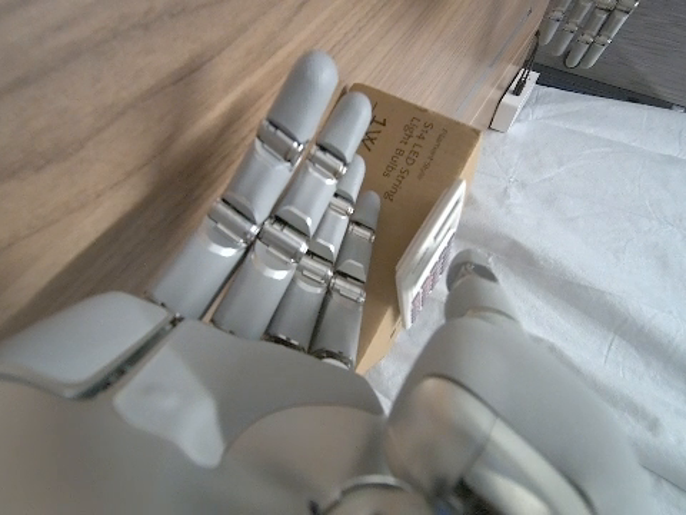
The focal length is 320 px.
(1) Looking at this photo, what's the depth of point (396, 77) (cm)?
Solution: 26.2
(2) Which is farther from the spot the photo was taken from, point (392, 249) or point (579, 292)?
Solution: point (579, 292)
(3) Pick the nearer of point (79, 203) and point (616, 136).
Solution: point (79, 203)
